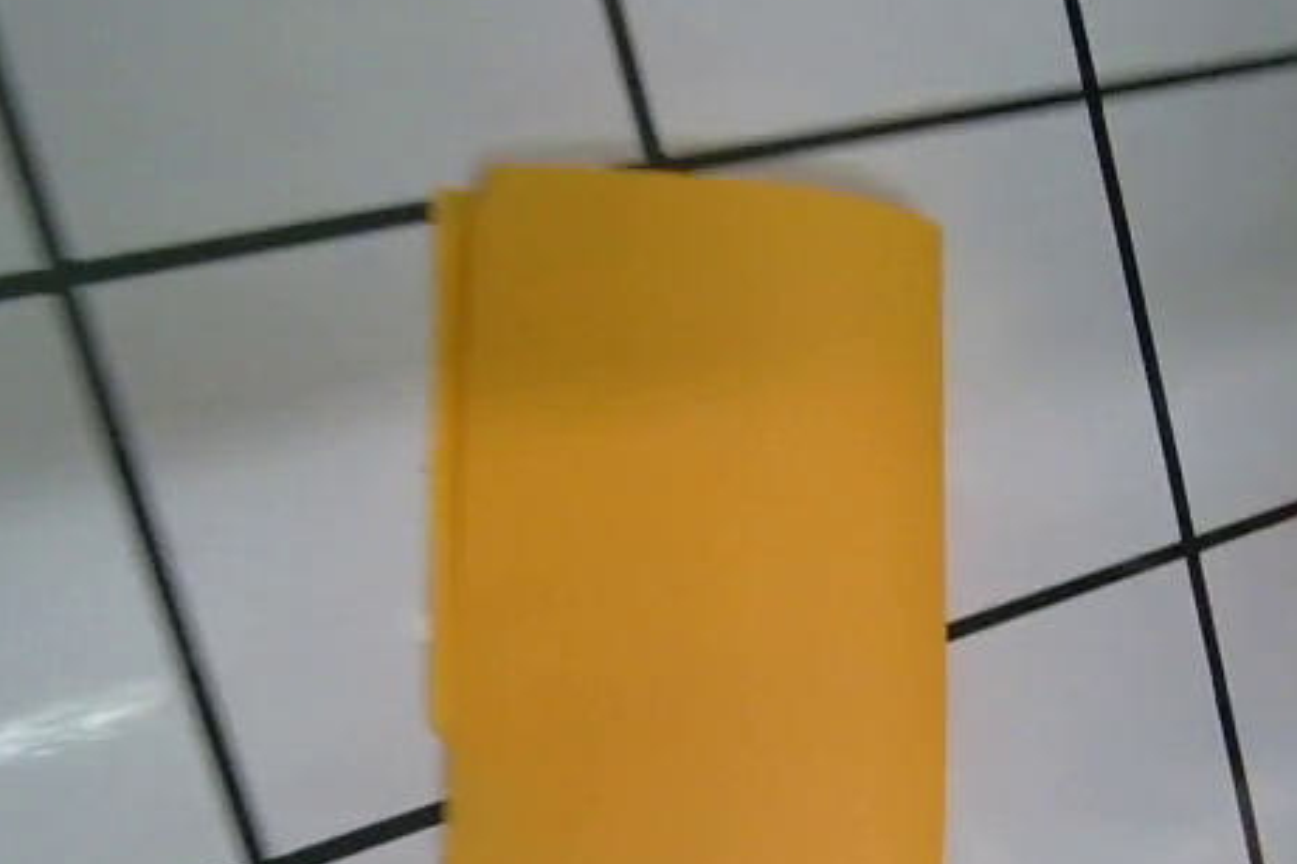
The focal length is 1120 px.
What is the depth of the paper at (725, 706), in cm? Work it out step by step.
Actual size ≈ 10.0 cm
Edges: (437, 706), (943, 706)
Size in pixels = 943 - 437 = 506 px
Depth = focal length · actual size / size in pixels = 1120 · 10.0 / 506 = 22.1 cm
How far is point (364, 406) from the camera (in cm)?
18.7
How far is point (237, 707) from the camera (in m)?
0.182
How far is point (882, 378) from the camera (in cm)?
21.9
